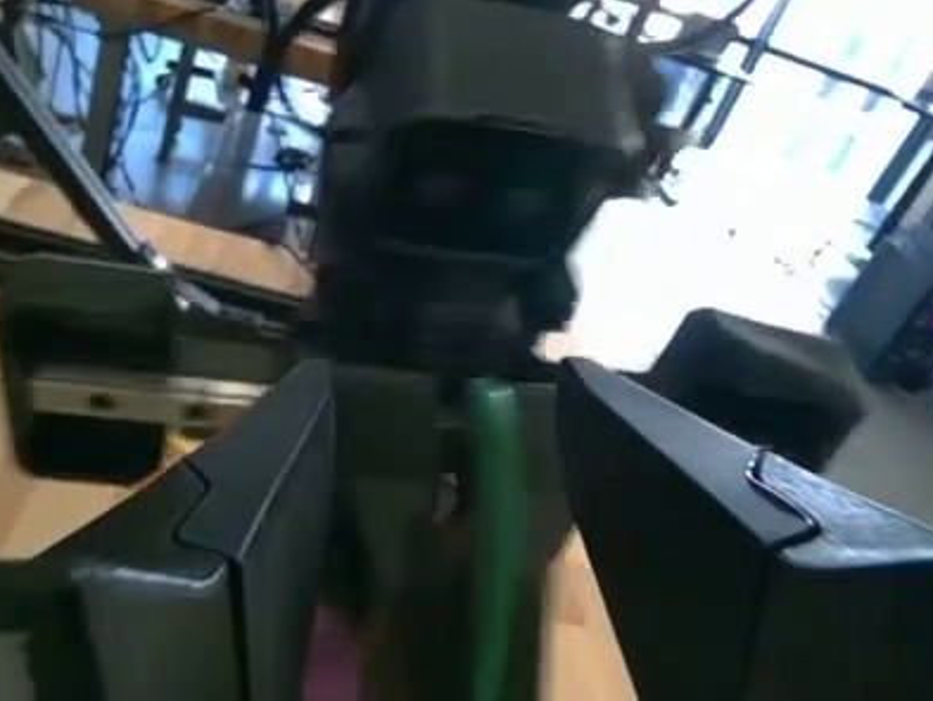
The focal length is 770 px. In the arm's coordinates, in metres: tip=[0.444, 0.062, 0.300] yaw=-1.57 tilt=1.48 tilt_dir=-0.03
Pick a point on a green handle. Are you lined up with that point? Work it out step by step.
Green handle: pixel (490, 485)
Going straight down, the gripper lands at: (383, 605)
Gap right in the image ≈ 0.014 m
Gap up in the image ≈ 0.012 m
Image right, in the arm's axes = (cos(yaw), sin(yaw)) = (cos(-1.57), sin(-1.57)) = (0.001, -1.000)
Image up, in the arm's axes = (-sin(yaw), cos(yaw)) = (1.000, 0.001)
Move = gap right · image right + gap up · image up = 0.014 · (0.001, -1.000) + 0.012 · (1.000, 0.001) = (0.012, -0.014) m
Target = tip + move = (0.444, 0.062) + (0.012, -0.014) = (0.456, 0.048) m
Length of the move = √(0.012² + (-0.014)²) = 0.018 m
Lined up (within 0.02 m)? 0.018 < 0.02, so yes
